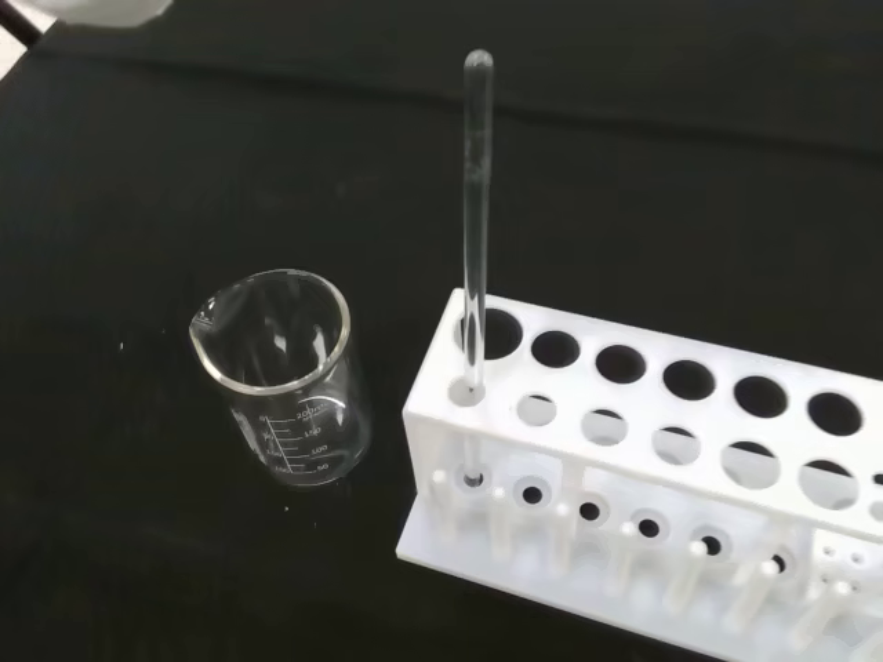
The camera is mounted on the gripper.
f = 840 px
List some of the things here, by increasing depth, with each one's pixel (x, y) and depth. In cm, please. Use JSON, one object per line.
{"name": "glass stirring rod", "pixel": [478, 66], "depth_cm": 23.4}
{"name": "white test tube rack", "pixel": [715, 501], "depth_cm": 32.9}
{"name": "glass beaker", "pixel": [278, 345], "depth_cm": 41.5}

